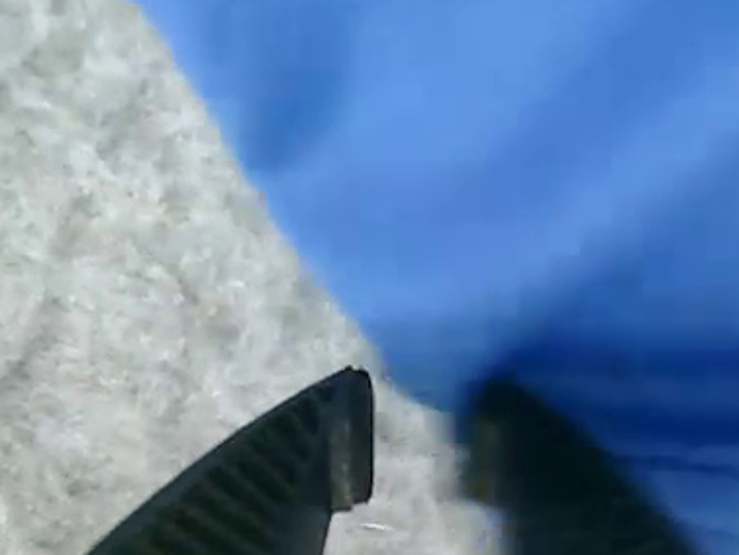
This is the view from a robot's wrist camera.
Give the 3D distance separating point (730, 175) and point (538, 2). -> 1 in.
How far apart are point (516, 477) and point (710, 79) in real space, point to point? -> 2 in.
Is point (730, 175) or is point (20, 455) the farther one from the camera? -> Point (20, 455).
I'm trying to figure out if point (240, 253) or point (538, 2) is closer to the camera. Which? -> Point (538, 2).
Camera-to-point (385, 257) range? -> 5 in.
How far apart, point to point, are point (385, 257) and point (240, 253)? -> 1 in.
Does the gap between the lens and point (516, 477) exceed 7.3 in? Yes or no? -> No.
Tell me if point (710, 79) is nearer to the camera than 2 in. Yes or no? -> No.
